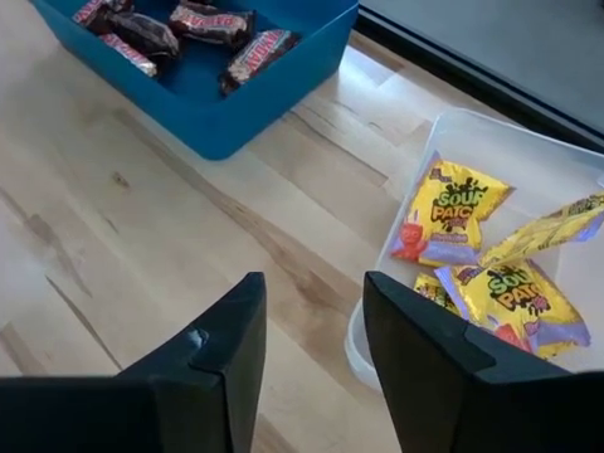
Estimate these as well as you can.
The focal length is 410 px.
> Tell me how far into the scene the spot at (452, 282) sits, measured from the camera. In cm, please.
26.3 centimetres.
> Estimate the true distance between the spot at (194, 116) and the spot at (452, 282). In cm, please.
20.1 centimetres.
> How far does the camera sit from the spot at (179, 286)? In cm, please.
27.7 centimetres.
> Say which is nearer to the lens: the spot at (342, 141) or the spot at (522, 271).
The spot at (522, 271).
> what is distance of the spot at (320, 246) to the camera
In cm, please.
29.6 centimetres.
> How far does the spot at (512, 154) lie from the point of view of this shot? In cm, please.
27.8 centimetres.
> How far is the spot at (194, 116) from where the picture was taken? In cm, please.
27.5 centimetres.
